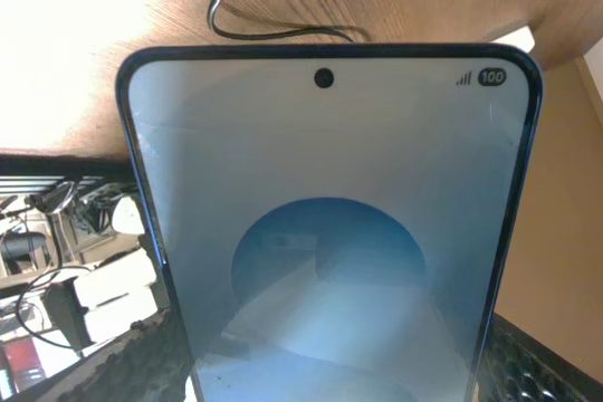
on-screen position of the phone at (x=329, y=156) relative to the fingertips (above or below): Above.
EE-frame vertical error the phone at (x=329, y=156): Up by 5.0 cm.
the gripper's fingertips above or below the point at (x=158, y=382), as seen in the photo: Above.
